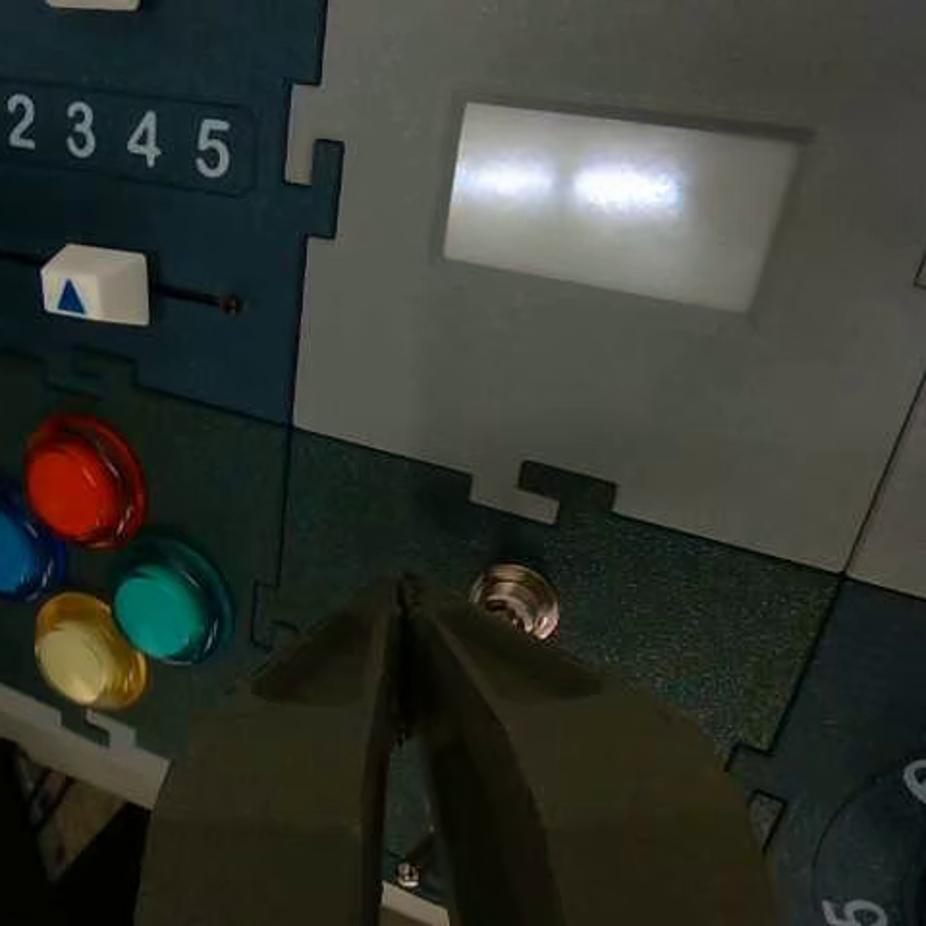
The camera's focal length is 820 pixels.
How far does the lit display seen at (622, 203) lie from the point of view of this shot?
Depth: 12.9 cm.

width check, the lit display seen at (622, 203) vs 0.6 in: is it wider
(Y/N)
Y

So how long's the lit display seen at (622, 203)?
5.1 cm, roughly.

